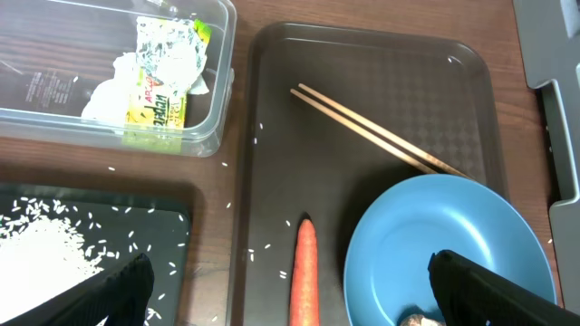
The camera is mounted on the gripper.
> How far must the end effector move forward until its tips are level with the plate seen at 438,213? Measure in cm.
18.7 centimeters.
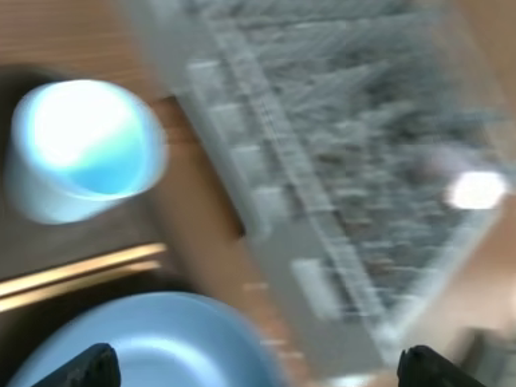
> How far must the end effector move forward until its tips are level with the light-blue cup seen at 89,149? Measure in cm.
21.7 centimeters.
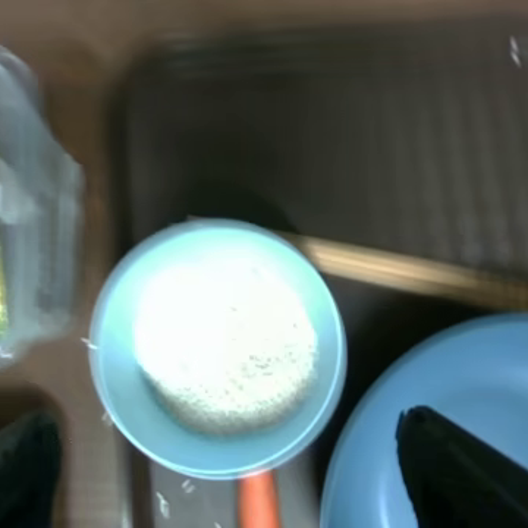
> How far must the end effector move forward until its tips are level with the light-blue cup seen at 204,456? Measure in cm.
9.8 centimeters.
